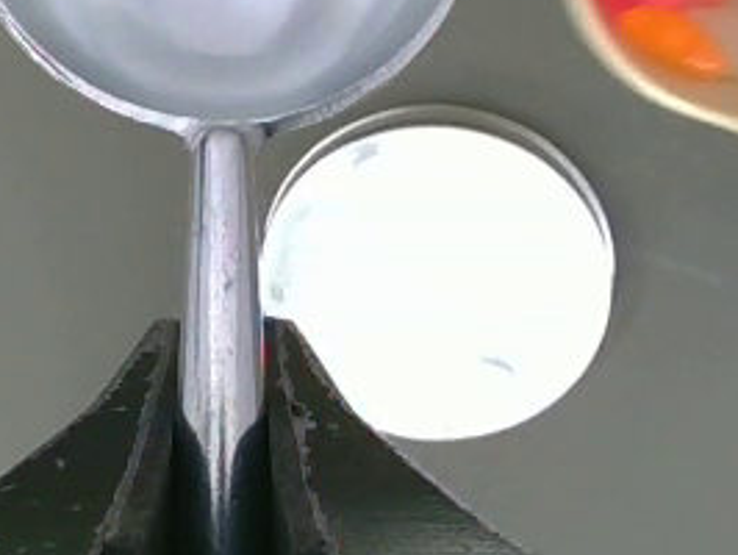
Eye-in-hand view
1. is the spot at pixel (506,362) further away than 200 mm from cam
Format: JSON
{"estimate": true}
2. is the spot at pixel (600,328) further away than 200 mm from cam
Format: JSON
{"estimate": true}
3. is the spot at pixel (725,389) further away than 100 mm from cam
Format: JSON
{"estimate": true}
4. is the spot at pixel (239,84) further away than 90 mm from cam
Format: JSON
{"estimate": true}
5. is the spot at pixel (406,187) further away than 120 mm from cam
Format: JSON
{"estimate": true}
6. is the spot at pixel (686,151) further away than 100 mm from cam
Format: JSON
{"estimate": true}
